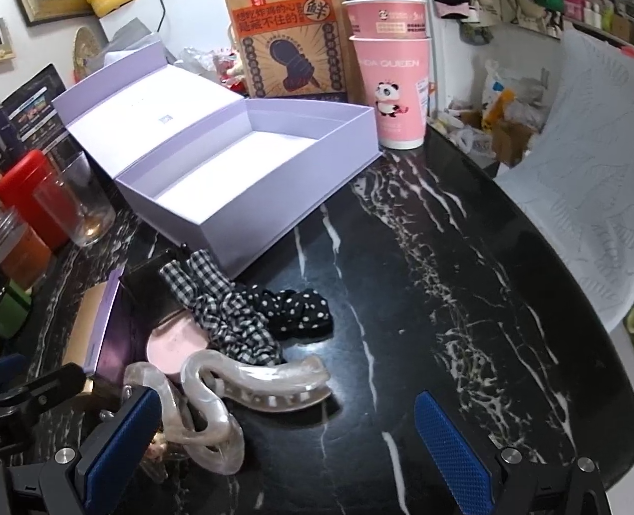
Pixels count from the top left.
camera-nearest of the spot at (408, 271) and the spot at (521, 153) = spot at (408, 271)
camera range to the spot at (377, 316) (metres) = 0.192
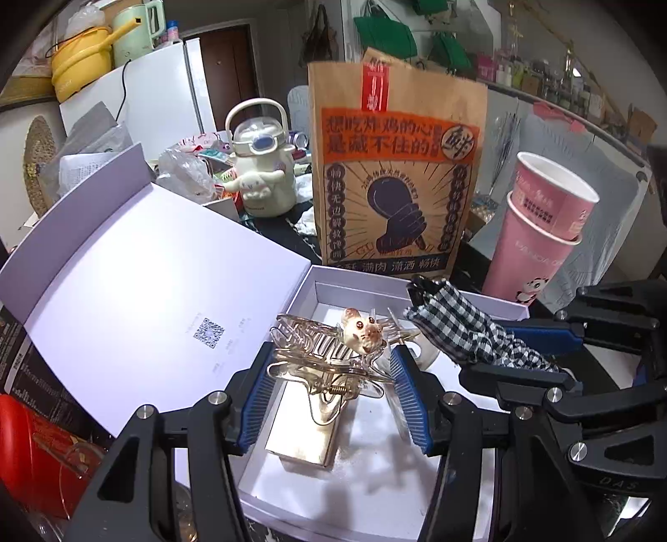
camera-nearest of the spot at (124, 272) and the spot at (208, 217) = spot at (124, 272)
camera range to the spot at (257, 139) (metres) = 0.310
